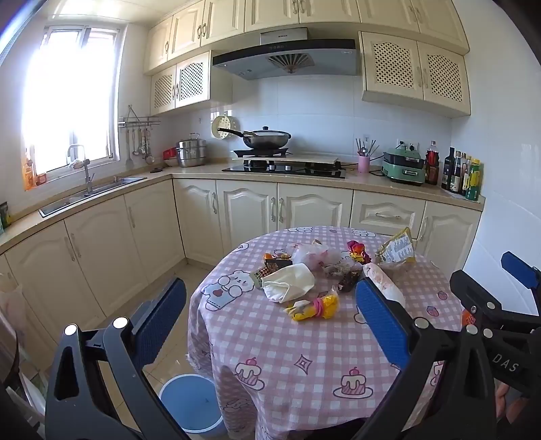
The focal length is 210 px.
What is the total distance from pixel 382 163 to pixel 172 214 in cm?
155.3

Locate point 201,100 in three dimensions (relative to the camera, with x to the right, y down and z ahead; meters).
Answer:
(-0.545, -0.943, 1.389)

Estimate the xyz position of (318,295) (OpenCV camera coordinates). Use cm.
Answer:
(9.2, 14.7, 38.1)

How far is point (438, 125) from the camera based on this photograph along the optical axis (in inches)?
42.49

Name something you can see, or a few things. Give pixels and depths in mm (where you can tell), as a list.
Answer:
- black gas hob (284,167): 1262 mm
- pink checked cloth (304,355): 255 mm
- floor (189,270): 1604 mm
- window (70,98)
- steel sink (86,195)
- grey range hood (287,59): 1076 mm

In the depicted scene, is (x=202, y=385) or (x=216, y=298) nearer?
(x=216, y=298)

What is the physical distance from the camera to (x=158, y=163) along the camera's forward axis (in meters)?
1.825

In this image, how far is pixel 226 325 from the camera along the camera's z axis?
0.309 m

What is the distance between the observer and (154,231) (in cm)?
130.2

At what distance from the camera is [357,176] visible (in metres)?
1.132

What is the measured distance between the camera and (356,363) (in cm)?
23.1

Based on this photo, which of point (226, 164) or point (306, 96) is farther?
point (226, 164)

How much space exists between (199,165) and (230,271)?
149.5 cm

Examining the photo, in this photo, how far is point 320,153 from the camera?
5.010ft

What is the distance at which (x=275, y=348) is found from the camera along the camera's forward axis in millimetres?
270

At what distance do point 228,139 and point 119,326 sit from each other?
6.190 feet

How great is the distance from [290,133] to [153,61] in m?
1.468
